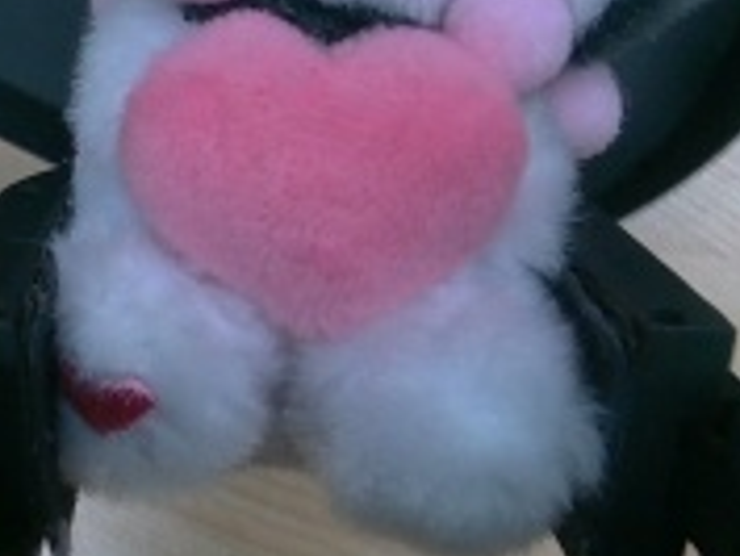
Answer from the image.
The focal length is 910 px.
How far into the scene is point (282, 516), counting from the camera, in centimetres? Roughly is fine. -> 16 centimetres
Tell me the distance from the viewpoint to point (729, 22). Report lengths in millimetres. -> 173 millimetres
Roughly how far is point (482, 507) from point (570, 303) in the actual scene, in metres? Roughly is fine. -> 0.02 metres
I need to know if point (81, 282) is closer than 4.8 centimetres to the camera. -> no
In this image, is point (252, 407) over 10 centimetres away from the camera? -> no
